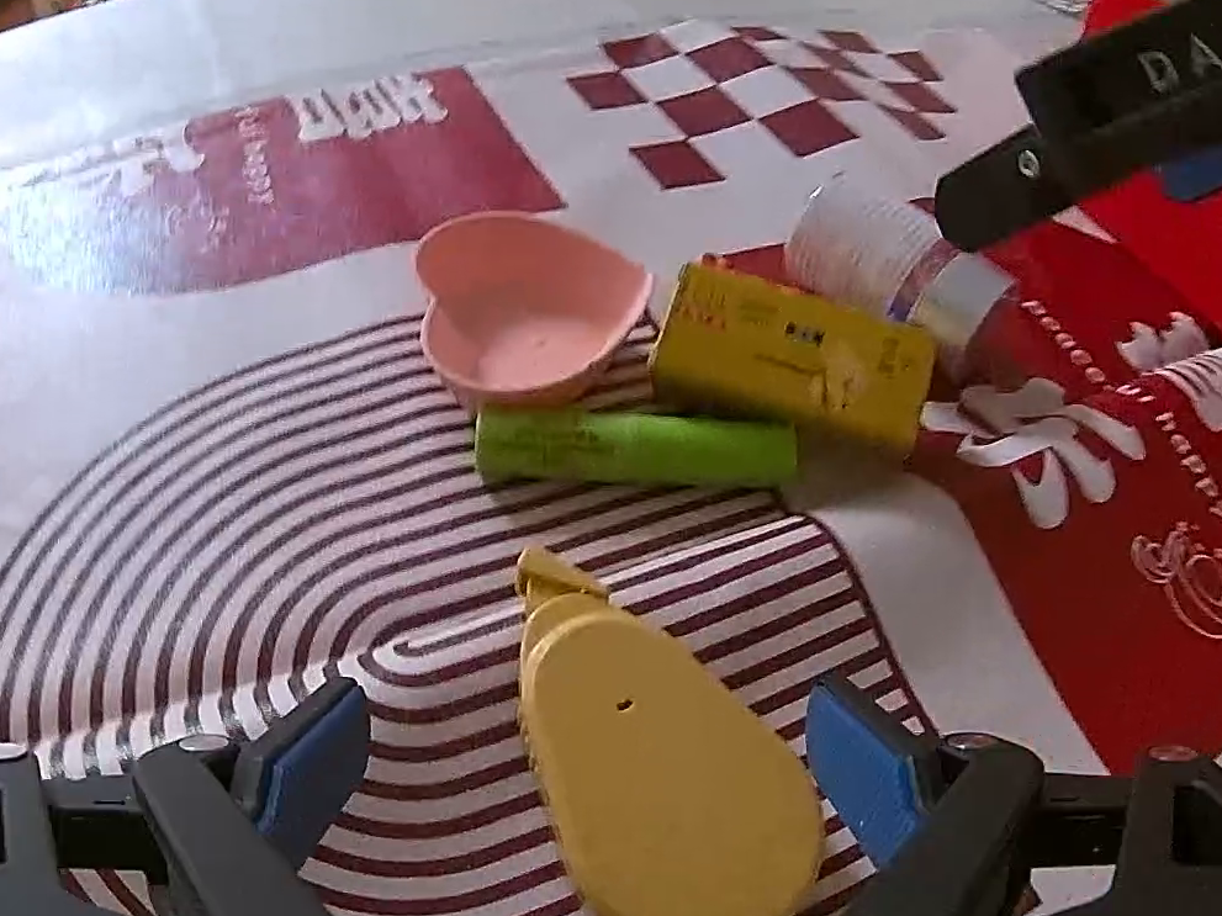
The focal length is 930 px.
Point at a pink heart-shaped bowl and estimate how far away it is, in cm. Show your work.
Location: (533, 324)
Endpoints: (425, 313), (650, 296)
Apparent size = sqrt((650 - 425)^2 + (313 - 296)^2) = 226 px
Real size ≈ 6.2 cm
Distance from the camera = focal length * real size / apparent size = 930 * 6.2 / 226 = 25.5 cm
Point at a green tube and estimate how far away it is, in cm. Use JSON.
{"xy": [638, 448], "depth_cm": 22.8}
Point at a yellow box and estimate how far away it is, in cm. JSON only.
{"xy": [792, 361], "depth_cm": 22.8}
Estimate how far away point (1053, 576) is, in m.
0.220
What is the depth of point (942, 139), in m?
0.382
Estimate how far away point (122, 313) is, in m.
0.269
